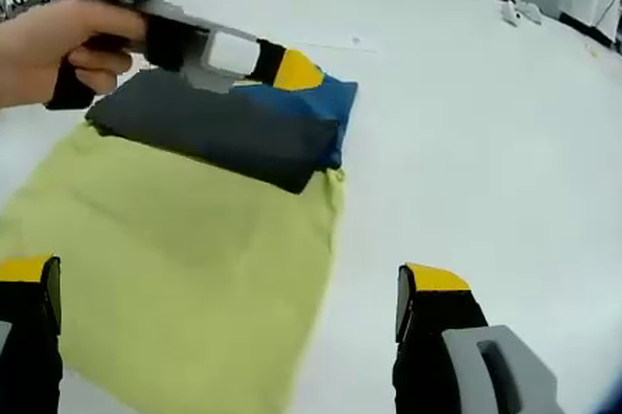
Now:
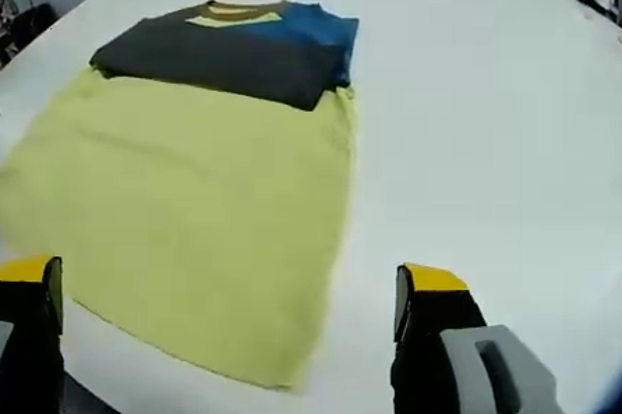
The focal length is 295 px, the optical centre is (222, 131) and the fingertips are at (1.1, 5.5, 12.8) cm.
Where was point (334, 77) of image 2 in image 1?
[325, 156]
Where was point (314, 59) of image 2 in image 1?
[308, 134]
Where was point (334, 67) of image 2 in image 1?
[327, 145]
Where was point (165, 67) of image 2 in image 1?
[158, 133]
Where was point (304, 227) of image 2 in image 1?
[278, 318]
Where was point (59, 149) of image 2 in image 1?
[52, 208]
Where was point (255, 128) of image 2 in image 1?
[242, 211]
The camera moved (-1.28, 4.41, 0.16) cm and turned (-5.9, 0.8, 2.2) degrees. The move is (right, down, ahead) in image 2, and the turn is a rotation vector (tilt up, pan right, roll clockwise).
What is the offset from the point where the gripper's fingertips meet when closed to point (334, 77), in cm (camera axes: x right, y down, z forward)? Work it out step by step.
Same point in image 1: (325, 156)
Lens distortion: too large to triangulate
Depth: about 25.8 cm
Right of the camera: about 10.4 cm
Down from the camera: about -5.1 cm
From the fingertips = (right, down, depth) - fingertips = (10.4, -5.1, 25.8) - (1.1, 5.5, 12.8) = (9.3, -10.6, 13.0) cm
Between the fingers? no
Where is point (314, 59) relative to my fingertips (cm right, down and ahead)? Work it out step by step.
Same point in image 1: (308, 134)
Lens distortion: too large to triangulate
Depth: about 28.5 cm
Right of the camera: about 9.4 cm
Down from the camera: about -7.4 cm
From the fingertips = (right, down, depth) - fingertips = (9.4, -7.4, 28.5) - (1.1, 5.5, 12.8) = (8.3, -12.9, 15.7) cm
Between the fingers? no
